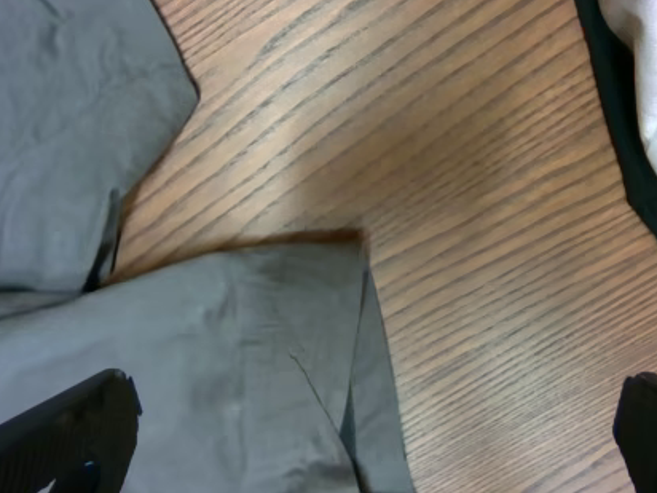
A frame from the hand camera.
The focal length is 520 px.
For a student exercise: find the displacement, in the gripper frame, from the fingertips to the gray cloth seen at column 35, row 98.
(A) right: 6.4 inches, up: 0.7 inches, forward: 6.7 inches (B) left: 6.4 inches, up: 0.7 inches, forward: 6.7 inches
=> (B) left: 6.4 inches, up: 0.7 inches, forward: 6.7 inches
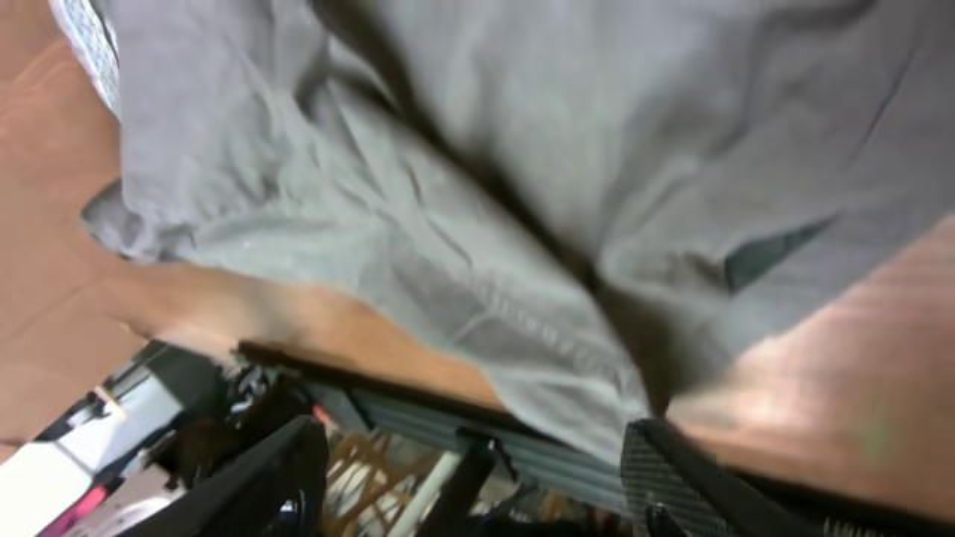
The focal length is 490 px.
For a student exercise: find the displacement, in the gripper frame, from the fingertips to the gray cloth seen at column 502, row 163.
(A) right: 0.4 inches, down: 1.0 inches, forward: 5.3 inches (B) right: 0.4 inches, up: 1.0 inches, forward: 5.3 inches
=> (B) right: 0.4 inches, up: 1.0 inches, forward: 5.3 inches
